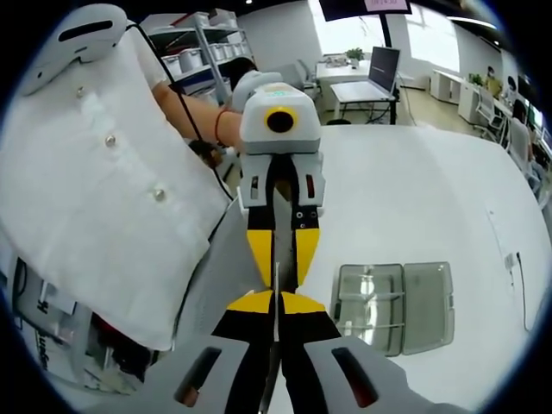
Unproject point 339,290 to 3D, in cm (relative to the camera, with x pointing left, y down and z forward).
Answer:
(-10.1, 12.9, 26.3)

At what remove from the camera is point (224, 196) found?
12.15 inches

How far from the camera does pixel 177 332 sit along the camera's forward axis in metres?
0.175

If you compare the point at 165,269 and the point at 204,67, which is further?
the point at 204,67

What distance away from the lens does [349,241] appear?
0.360m

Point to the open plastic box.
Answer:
[392, 306]

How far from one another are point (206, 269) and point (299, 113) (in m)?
0.239

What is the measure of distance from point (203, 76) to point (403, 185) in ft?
7.833

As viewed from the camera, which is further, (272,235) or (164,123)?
(164,123)

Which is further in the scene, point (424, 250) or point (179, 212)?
point (424, 250)

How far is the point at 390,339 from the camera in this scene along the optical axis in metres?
0.208

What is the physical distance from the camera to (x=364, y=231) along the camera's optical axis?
364 millimetres

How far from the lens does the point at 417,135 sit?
528 millimetres

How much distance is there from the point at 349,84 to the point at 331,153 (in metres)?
0.576

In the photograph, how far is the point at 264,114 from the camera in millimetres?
134

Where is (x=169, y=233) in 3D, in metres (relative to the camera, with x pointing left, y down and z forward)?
(0.124, 0.026, 0.183)

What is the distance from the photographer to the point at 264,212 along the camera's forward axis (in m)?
0.158

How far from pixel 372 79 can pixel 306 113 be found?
976 millimetres
